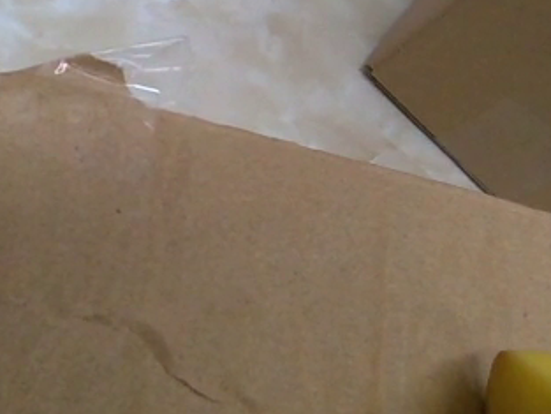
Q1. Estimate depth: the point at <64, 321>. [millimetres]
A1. Depth: 81 mm.

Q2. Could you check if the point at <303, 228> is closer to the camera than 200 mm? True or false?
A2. True

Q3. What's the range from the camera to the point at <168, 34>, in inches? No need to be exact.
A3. Close to 11 in.

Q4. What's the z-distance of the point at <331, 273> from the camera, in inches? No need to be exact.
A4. The depth is 4 in.

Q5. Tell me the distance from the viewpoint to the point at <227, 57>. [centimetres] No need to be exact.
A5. Roughly 29 cm from the viewpoint.

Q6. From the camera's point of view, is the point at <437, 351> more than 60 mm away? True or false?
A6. True

